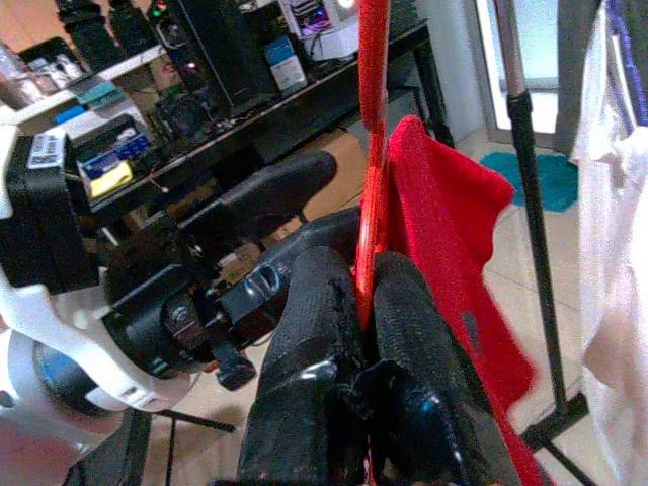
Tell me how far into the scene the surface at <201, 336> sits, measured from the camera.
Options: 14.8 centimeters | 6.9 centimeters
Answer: 14.8 centimeters
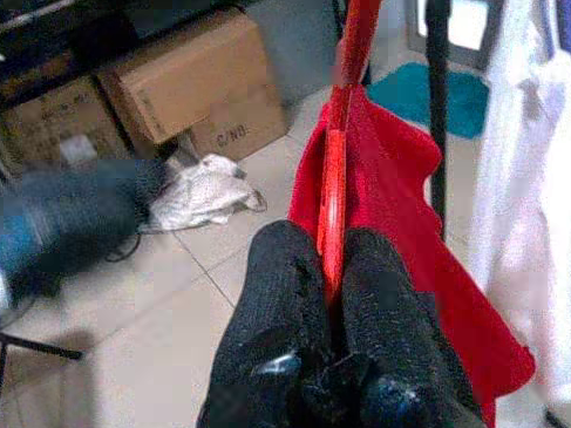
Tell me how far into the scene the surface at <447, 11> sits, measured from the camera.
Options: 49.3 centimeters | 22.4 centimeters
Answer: 49.3 centimeters
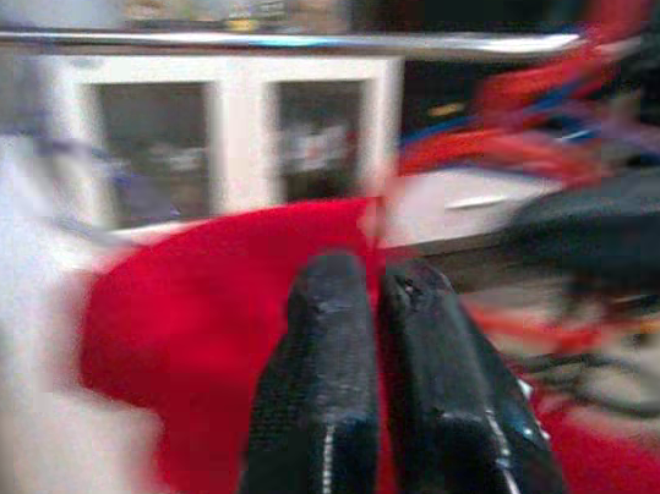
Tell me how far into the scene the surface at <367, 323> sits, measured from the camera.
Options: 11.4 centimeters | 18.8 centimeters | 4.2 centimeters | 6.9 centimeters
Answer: 6.9 centimeters
